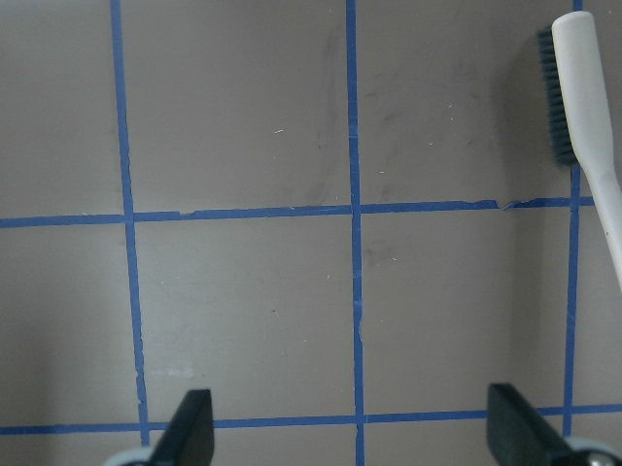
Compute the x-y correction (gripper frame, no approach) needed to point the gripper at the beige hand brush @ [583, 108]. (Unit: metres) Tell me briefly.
Move 0.239 m to the right and 0.148 m up.
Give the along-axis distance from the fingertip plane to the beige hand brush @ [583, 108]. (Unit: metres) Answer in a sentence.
Counting only the direction the gripper points, the beige hand brush @ [583, 108] is ahead of the jaw tips by 0.279 m.
